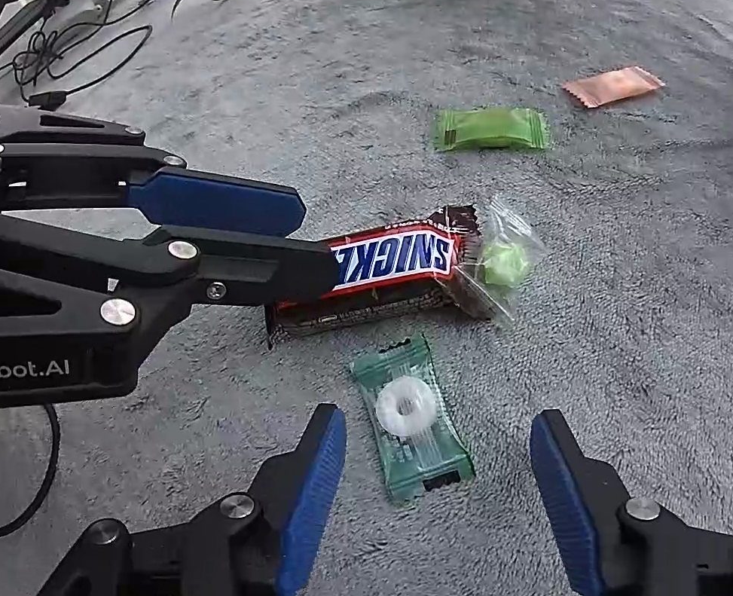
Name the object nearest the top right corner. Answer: a peach-coloured wrapped candy
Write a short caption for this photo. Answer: Robot grippers among wrapped sweets
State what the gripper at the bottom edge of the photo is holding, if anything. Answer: It isn't holding anything; its blue-padded jaws are open.
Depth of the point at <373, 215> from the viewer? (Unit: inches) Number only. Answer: 7.0
